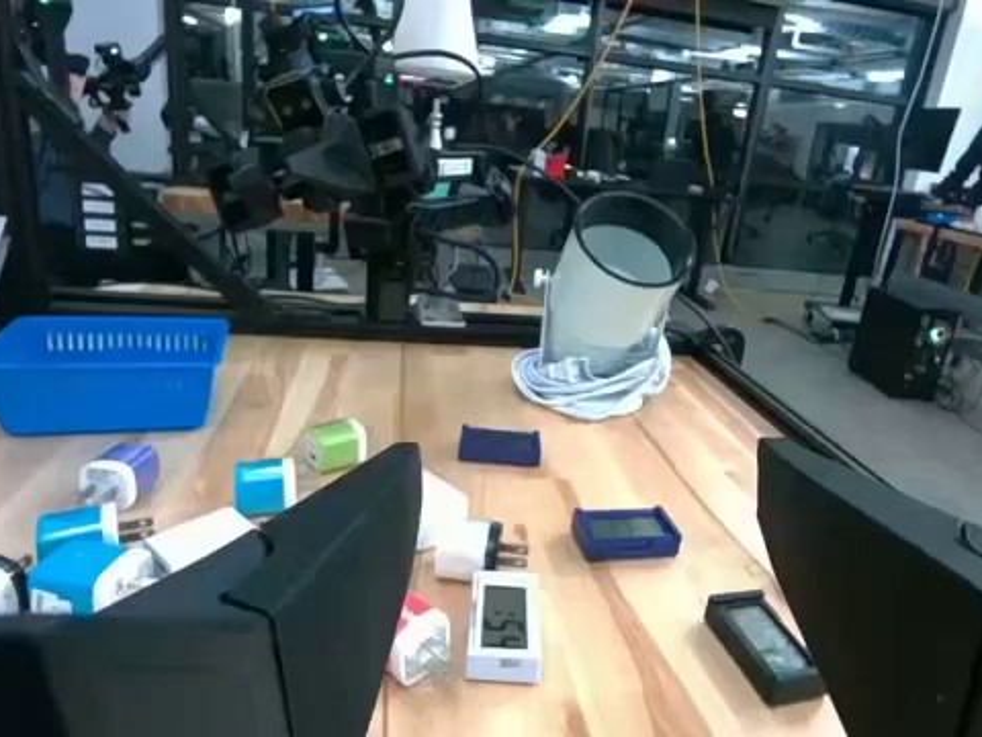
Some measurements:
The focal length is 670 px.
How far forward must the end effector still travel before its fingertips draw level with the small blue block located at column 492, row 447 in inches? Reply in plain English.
Around 14.0 inches to go.
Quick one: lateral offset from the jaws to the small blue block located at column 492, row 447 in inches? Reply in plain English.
Probably 1.9 inches left.
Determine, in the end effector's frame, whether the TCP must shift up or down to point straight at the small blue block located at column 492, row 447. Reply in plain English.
It's down in the gripper's frame.
